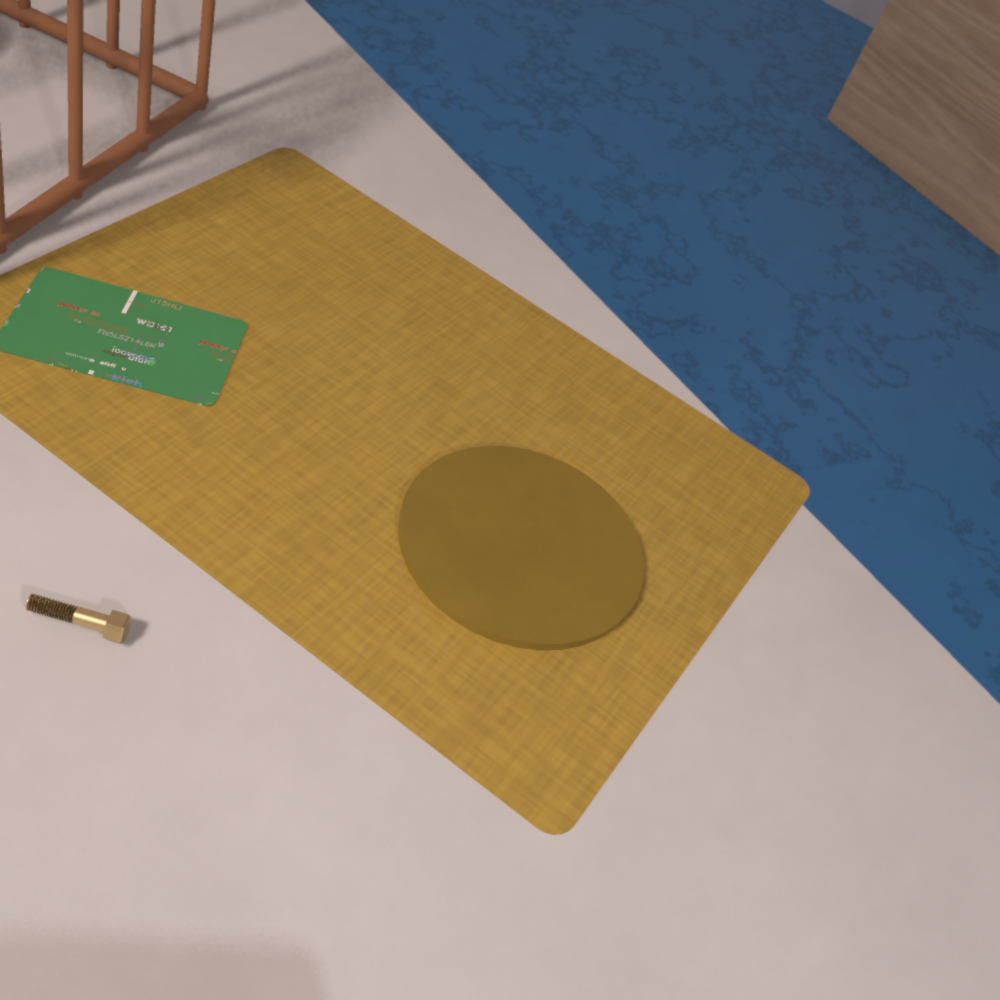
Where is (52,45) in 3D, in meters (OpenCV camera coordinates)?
(-0.227, -0.230, 0.581)

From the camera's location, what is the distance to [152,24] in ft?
1.63

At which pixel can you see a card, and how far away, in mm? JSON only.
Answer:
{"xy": [123, 336], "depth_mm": 456}

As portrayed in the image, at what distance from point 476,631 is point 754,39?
2.72 m

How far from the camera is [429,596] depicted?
410mm

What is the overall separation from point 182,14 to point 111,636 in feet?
1.37

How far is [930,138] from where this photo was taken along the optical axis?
240.8 centimetres

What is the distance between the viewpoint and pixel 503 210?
0.59 meters

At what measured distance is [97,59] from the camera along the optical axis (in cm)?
58.3

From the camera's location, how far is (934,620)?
1602 millimetres

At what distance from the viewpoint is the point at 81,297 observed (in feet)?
1.52

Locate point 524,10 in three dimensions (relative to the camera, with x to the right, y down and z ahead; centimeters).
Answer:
(5.4, -108.7, 254.6)

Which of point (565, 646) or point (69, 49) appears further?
point (69, 49)

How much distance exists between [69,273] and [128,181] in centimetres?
7.4

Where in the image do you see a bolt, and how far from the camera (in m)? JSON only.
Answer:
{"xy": [83, 617], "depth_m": 0.362}

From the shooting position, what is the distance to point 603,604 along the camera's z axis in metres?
0.43

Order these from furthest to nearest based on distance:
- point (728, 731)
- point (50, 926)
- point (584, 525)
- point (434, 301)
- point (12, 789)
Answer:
point (434, 301) → point (584, 525) → point (728, 731) → point (12, 789) → point (50, 926)

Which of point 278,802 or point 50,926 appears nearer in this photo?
point 50,926

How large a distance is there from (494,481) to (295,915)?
0.19 m
